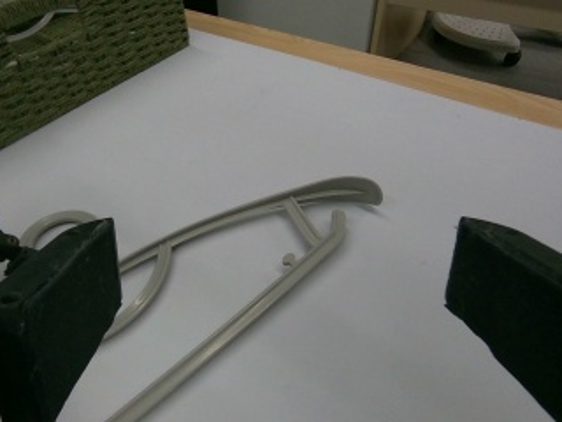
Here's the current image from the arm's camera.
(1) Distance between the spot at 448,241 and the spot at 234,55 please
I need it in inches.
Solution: 14.3 inches
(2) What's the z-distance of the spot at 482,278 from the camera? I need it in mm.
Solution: 86 millimetres
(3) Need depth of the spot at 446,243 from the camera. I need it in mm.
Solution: 290 millimetres
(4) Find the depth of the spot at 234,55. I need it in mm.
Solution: 504 millimetres
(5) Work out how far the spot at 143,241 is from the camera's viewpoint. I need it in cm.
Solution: 29.0 centimetres
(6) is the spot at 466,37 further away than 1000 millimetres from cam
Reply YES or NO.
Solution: YES
